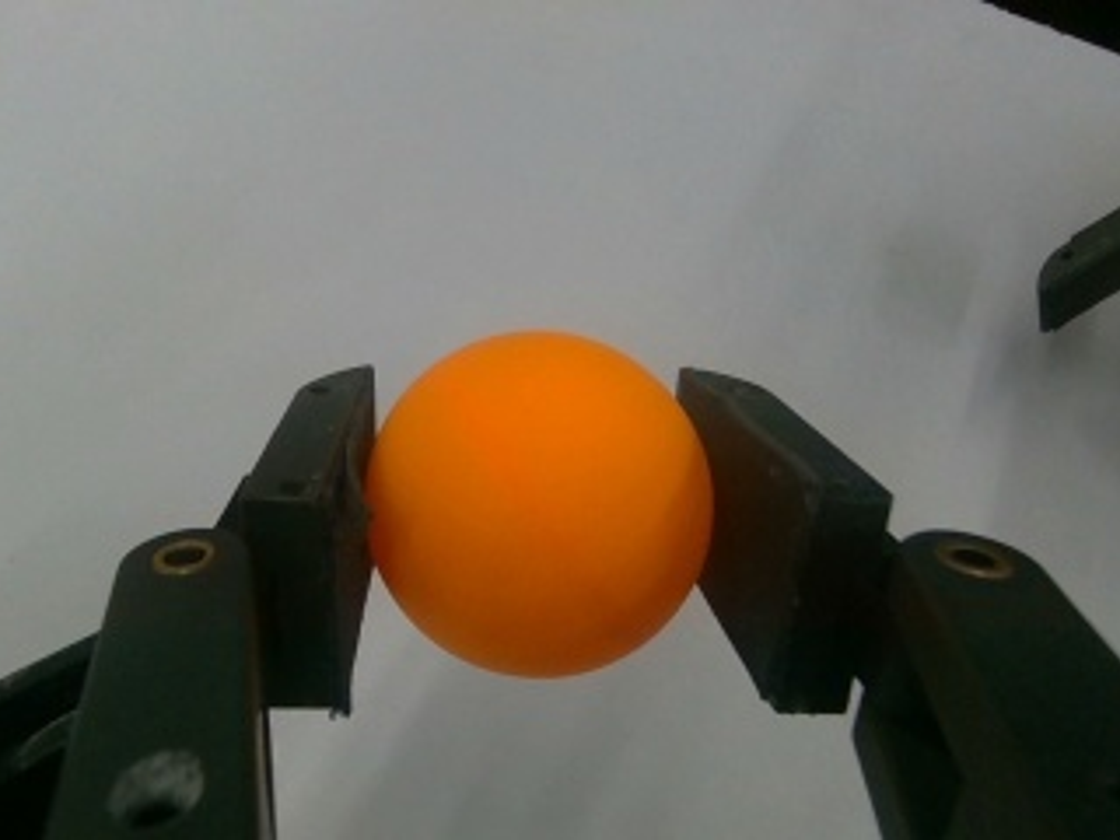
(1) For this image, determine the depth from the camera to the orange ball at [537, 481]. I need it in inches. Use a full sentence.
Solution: The orange ball at [537, 481] lies at roughly 3.3 inches from the camera.
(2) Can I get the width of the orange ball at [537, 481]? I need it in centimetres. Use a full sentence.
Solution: To grasp the orange ball at [537, 481], the gripper must open about 4.1 centimetres.
